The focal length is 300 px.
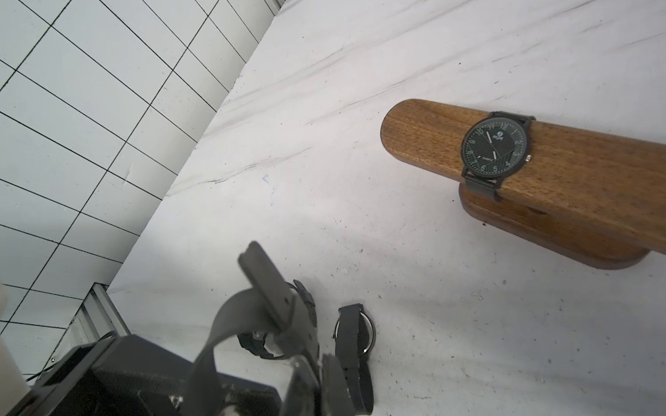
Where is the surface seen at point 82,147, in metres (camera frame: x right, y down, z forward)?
(-0.433, -0.098, 0.485)

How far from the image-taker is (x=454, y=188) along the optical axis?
301 millimetres

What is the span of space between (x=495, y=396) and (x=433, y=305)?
0.234 ft

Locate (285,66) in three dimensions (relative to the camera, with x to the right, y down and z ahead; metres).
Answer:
(-0.093, -0.252, 0.558)

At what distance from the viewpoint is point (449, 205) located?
0.297 m

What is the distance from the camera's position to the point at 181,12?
1.816 ft

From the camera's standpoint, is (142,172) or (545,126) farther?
(142,172)

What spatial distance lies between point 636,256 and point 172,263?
0.543 meters

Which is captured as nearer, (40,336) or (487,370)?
(487,370)

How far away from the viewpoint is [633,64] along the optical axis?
0.271 metres

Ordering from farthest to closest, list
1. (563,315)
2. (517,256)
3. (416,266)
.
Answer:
1. (416,266)
2. (517,256)
3. (563,315)

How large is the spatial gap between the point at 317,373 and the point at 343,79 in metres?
0.436

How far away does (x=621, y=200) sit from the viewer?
0.169m

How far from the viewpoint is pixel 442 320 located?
0.849ft

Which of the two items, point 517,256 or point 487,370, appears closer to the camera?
point 487,370

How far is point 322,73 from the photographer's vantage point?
0.488m

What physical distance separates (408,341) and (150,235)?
0.507m

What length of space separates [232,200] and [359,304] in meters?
0.277

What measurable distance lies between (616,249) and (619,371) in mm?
73

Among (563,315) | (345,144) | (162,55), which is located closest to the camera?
(563,315)

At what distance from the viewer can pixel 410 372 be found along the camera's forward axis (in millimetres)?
254

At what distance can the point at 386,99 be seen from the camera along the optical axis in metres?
0.394

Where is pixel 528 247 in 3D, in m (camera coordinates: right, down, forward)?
(0.159, 0.030, 0.252)
